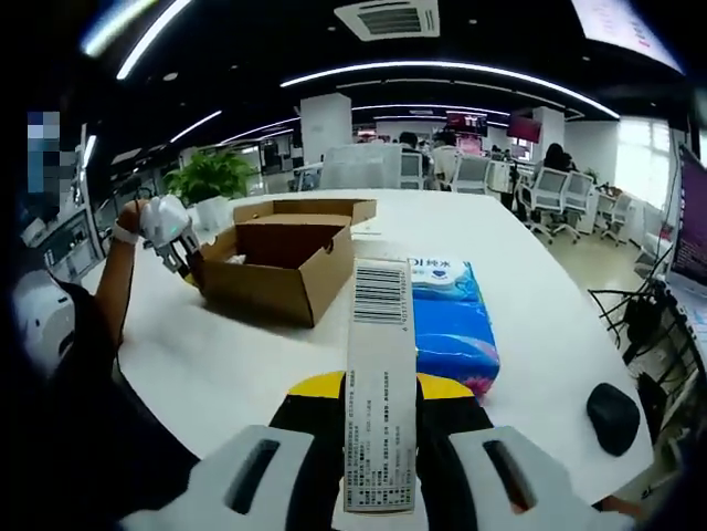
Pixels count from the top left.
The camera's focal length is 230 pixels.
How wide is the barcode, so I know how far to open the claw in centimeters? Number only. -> 2.1
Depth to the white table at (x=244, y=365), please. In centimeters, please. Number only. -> 24.7
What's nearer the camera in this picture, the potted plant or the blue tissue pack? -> blue tissue pack
